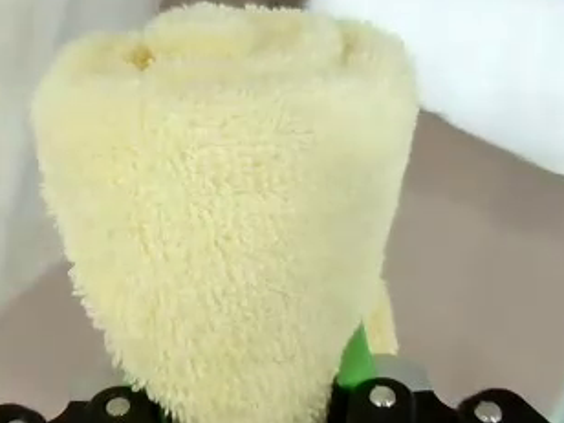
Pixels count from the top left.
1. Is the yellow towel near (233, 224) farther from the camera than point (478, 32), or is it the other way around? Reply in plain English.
Of the yellow towel near (233, 224) and point (478, 32), the camera is farther from point (478, 32).
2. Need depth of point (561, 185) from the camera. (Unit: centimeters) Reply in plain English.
Measured from the camera, point (561, 185) is 37.7 cm away.
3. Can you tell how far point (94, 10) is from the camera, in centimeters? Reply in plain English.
The distance between the lens and point (94, 10) is 25.8 cm.
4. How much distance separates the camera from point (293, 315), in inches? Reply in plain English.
From where the picture was taken, point (293, 315) is about 4.1 in away.
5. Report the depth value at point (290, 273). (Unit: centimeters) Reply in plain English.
Along the camera's viewing axis, point (290, 273) is 9.8 cm out.
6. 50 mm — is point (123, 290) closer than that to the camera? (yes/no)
No.
